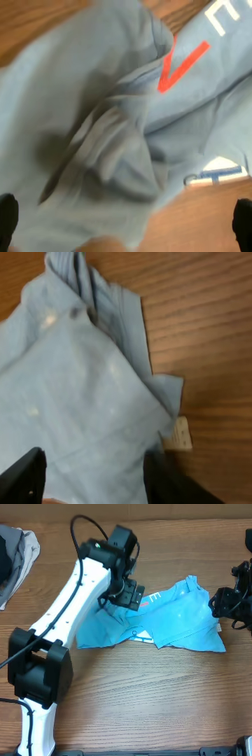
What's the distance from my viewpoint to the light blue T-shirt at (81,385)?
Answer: about 188 mm
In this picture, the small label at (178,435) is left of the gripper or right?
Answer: right
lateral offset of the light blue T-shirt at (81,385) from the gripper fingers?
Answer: left: 11 mm
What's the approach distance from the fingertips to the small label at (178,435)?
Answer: about 82 mm
